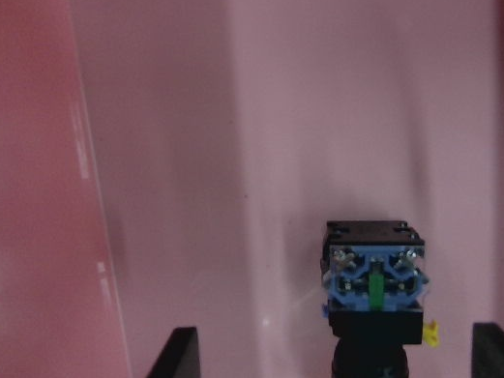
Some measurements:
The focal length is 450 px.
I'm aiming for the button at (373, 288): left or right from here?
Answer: right
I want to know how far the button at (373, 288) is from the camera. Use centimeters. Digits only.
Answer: 15.5
